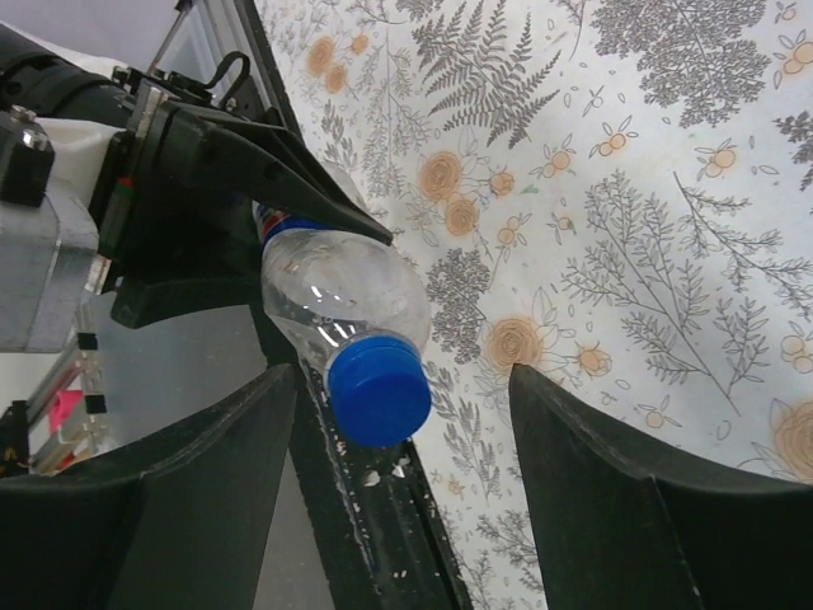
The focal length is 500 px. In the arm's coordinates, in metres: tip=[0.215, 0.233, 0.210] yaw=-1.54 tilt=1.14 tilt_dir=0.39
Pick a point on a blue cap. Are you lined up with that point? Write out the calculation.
Blue cap: at (376, 380)
Going straight down, the gripper lands at: (402, 374)
Error right in the picture ≈ -0.003 m
Error up in the picture ≈ -0.002 m
Picture right, in the arm's axes = (cos(yaw), sin(yaw)) = (cos(-1.54), sin(-1.54)) = (0.031, -1.000)
Picture up, in the arm's axes = (-sin(yaw), cos(yaw)) = (1.000, 0.031)
Move = error right × picture right + error up × picture up = -0.003 × (0.031, -1.000) + (-0.002) × (1.000, 0.031) = (-0.002, 0.003) m
Goal = tip + move = (0.215, 0.233) + (-0.002, 0.003) = (0.213, 0.236) m
Distance to move = √((-0.002)² + 0.003²) = 0.004 m
Lined up (within 0.02 m)? 0.004 < 0.02, so yes
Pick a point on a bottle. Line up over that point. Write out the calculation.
Bottle: at (346, 299)
Going straight down, the gripper lands at: (402, 374)
Error right in the picture ≈ -0.027 m
Error up in the picture ≈ 0.026 m
Picture right, in the arm's axes = (cos(yaw), sin(yaw)) = (cos(-1.54), sin(-1.54)) = (0.031, -1.000)
Picture up, in the arm's axes = (-sin(yaw), cos(yaw)) = (1.000, 0.031)
Move = error right × picture right + error up × picture up = -0.027 × (0.031, -1.000) + 0.026 × (1.000, 0.031) = (0.025, 0.028) m
Goal = tip + move = (0.215, 0.233) + (0.025, 0.028) = (0.240, 0.261) m
Distance to move = √(0.025² + 0.028²) = 0.038 m
Lined up already (within 0.02 m)? 0.038 ≥ 0.02, so no
